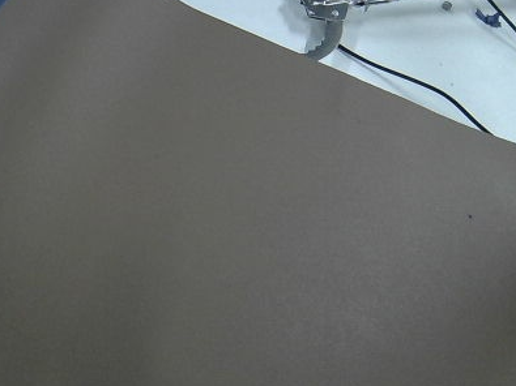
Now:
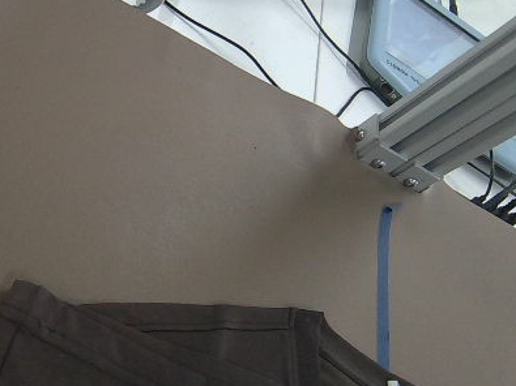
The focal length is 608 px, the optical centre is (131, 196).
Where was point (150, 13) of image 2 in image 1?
[322, 60]
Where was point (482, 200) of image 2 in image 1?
out of view
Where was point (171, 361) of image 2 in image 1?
out of view
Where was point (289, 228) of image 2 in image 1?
out of view
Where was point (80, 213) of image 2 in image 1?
[233, 310]
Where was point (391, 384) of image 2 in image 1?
out of view
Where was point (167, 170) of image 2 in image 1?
[349, 250]
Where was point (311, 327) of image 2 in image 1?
out of view
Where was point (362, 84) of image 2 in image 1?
out of view
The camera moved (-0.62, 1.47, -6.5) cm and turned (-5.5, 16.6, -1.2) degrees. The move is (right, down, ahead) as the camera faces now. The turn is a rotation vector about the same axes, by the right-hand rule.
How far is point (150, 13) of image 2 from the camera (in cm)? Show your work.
Match in image 1: (322, 60)
Lens distortion: small
With the camera's turn undone = (322, 60) rotated by (5.5, -16.6, 1.2) degrees = (146, 7)
Parallax in y = 7 - 13 = -6 px, too small to triangulate
Estimated depth ~ 59.7 cm
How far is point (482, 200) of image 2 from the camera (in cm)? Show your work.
Match in image 1: out of view, so can't triangulate
Estimated depth ~ 62.3 cm
